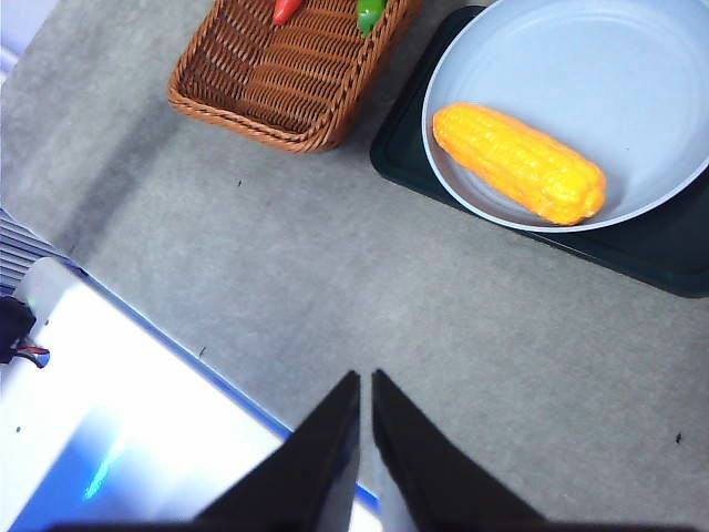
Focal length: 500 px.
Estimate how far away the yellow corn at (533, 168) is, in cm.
34.1
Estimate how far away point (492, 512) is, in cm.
6.6
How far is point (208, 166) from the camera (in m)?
0.49
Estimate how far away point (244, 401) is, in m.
0.39
